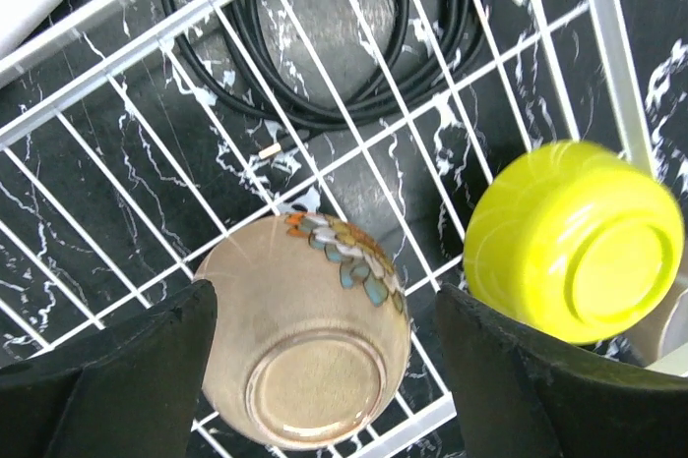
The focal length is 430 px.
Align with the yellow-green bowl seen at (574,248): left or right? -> right
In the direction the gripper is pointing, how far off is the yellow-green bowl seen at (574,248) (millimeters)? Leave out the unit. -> 39
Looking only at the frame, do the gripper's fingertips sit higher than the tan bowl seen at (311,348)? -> yes
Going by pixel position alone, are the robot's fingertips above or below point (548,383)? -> above
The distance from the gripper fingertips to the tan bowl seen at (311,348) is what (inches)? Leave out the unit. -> 1.2
